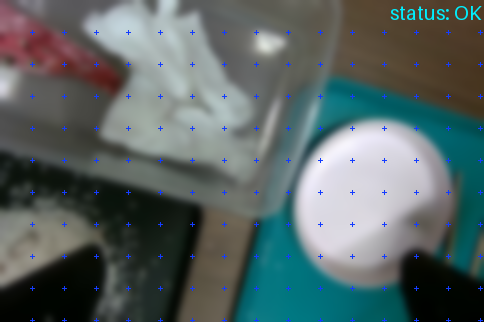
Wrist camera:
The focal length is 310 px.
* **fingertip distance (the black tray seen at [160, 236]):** 26.0 cm
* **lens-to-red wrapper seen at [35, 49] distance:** 27.9 cm
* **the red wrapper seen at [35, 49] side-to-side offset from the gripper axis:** Left by 20.0 cm
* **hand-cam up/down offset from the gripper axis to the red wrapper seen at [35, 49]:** Up by 3.3 cm
